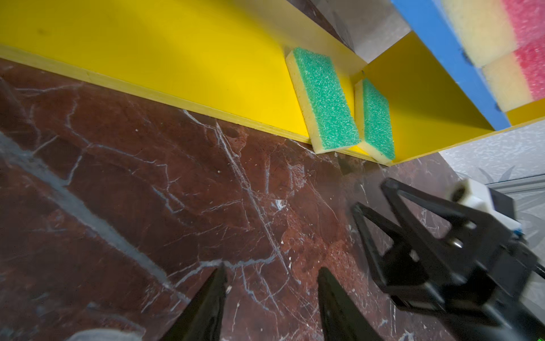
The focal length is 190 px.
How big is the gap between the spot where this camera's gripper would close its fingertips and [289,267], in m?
0.088

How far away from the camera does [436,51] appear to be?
4.28 inches

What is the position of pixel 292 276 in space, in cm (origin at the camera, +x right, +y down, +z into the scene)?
(2.0, 9.0, 17.3)

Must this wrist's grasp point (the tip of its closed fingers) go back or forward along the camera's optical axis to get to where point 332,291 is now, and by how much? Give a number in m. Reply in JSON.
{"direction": "back", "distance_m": 0.020}

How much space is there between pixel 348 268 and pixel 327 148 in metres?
0.129

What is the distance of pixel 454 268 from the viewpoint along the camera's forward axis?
0.129m

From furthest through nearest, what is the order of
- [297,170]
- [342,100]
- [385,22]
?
1. [385,22]
2. [342,100]
3. [297,170]

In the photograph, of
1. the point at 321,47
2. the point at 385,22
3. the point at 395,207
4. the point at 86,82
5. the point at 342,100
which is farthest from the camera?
the point at 385,22

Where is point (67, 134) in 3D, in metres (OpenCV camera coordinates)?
(-0.122, -0.020, 0.113)

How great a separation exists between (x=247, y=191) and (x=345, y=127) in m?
0.144

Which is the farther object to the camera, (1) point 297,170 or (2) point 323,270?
(1) point 297,170

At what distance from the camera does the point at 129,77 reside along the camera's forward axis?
0.131m

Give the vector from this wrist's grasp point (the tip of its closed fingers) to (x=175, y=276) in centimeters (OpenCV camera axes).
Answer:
(-6.2, 1.4, 3.0)

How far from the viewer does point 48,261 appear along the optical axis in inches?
3.80

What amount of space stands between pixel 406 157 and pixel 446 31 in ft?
0.836

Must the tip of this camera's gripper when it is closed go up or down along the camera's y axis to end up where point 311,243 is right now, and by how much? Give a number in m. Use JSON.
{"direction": "down", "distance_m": 0.020}

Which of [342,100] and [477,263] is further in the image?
[342,100]

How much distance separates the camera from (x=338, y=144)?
21.8 centimetres

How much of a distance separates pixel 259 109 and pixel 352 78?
0.222 metres

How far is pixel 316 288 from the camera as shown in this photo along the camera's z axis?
184 mm

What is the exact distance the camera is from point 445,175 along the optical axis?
1.721ft

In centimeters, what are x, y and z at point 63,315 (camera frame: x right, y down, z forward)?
(-10.3, 6.8, 9.5)

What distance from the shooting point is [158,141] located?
14.0 centimetres

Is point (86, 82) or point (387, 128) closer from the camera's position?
point (86, 82)

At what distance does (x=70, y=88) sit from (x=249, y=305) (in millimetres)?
184

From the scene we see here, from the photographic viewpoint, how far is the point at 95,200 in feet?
0.370
